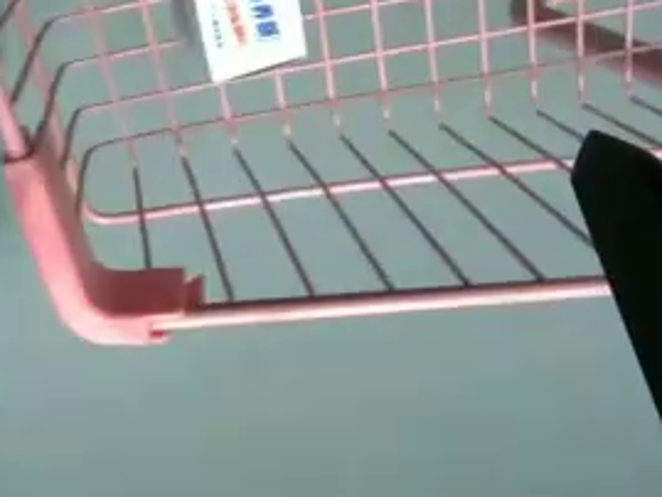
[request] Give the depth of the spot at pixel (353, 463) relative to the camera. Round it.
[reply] about 138 cm
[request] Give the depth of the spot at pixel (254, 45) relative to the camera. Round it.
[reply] about 30 cm
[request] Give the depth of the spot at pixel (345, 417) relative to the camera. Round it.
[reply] about 132 cm
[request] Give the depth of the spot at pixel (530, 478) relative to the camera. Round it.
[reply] about 149 cm
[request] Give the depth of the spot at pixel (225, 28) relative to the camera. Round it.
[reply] about 29 cm
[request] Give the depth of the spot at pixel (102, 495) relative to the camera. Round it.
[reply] about 132 cm
